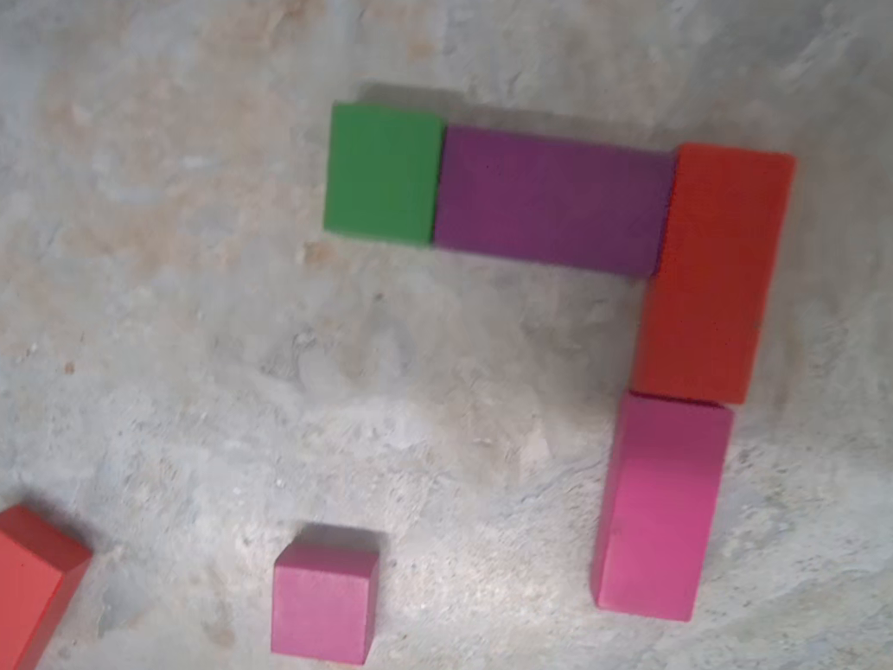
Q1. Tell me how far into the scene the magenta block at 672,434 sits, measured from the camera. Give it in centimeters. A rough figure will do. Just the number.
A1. 16

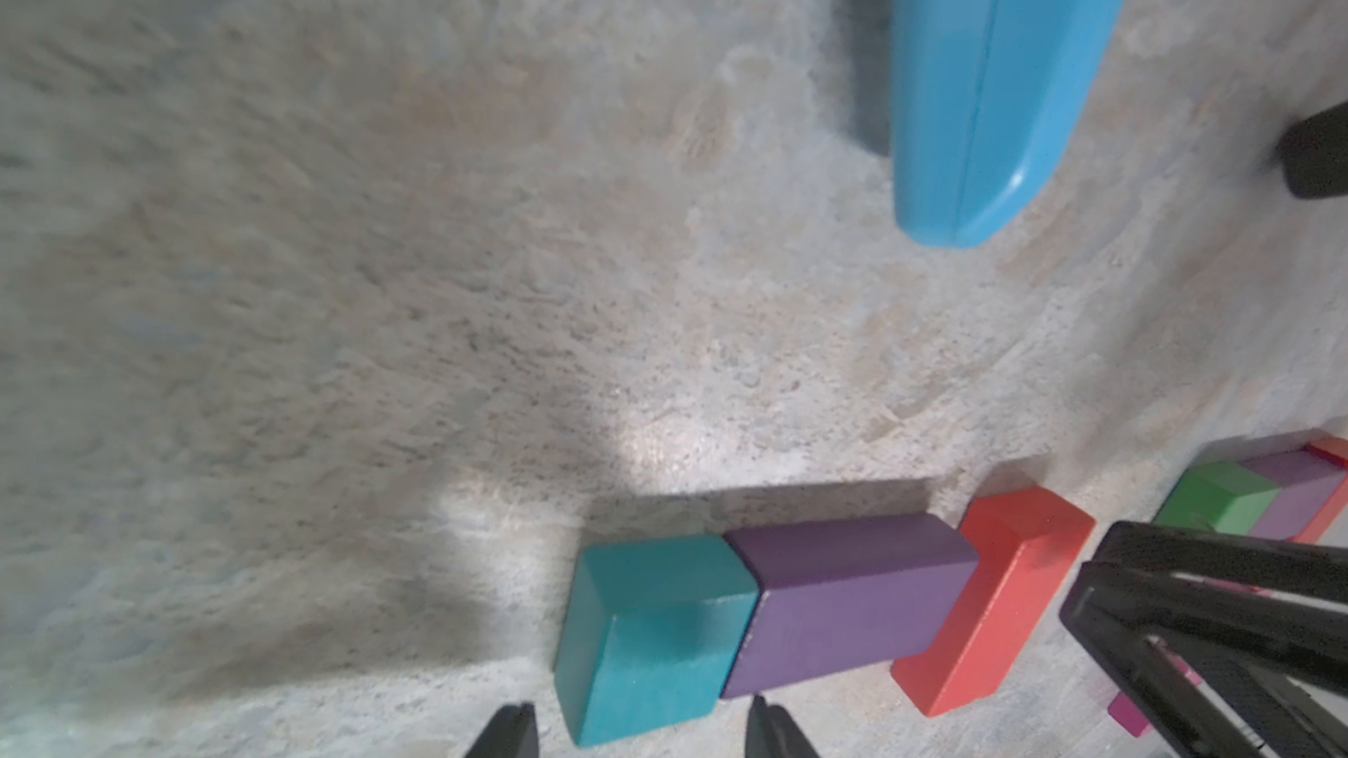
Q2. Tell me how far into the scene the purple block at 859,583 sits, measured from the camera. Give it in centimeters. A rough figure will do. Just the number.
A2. 11

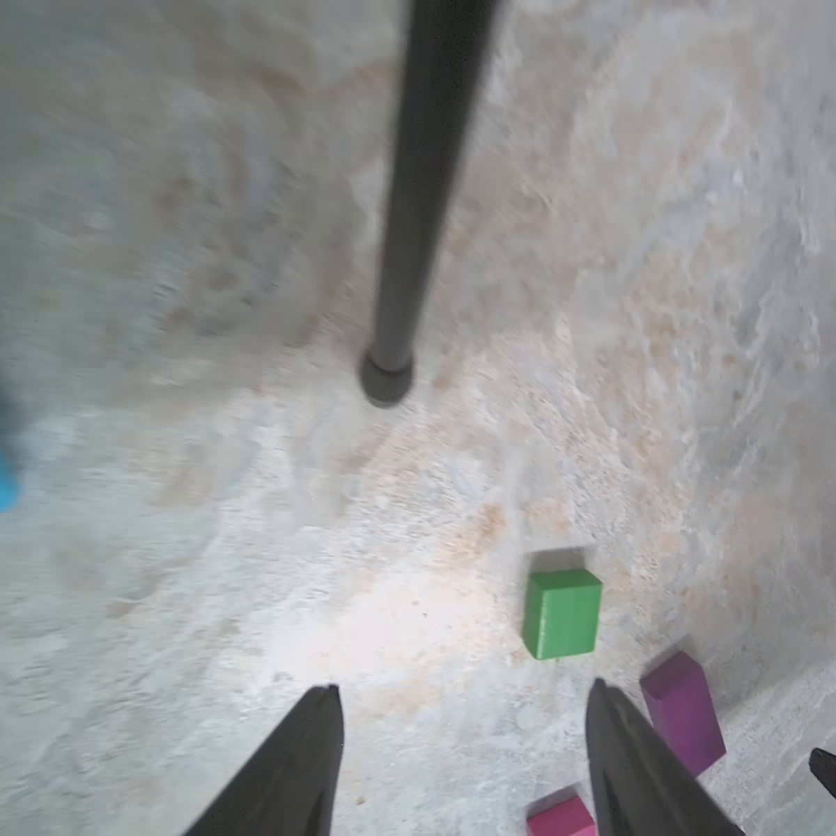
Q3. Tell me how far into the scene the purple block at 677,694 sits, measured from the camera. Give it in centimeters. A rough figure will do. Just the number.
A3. 23

